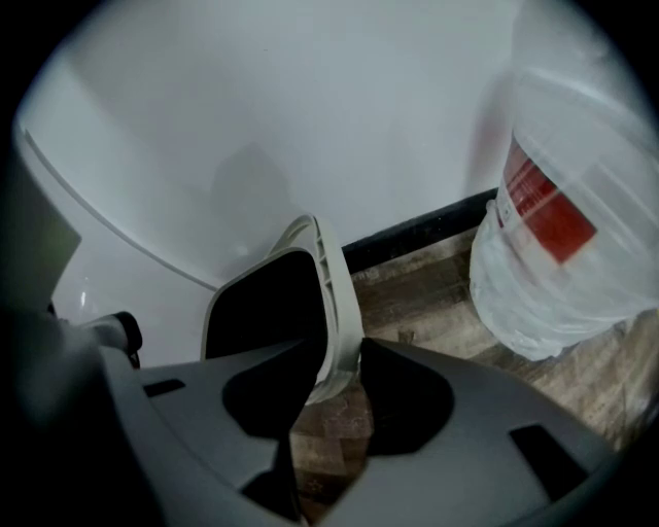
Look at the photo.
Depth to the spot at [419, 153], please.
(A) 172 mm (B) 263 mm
A
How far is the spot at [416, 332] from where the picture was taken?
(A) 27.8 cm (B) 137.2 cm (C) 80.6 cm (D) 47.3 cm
A
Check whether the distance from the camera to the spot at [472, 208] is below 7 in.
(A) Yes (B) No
B
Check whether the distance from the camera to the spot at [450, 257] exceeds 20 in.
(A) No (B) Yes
A
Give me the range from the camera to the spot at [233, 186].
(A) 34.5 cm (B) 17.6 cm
B
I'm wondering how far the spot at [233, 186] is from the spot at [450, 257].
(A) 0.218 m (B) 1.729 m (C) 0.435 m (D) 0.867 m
C
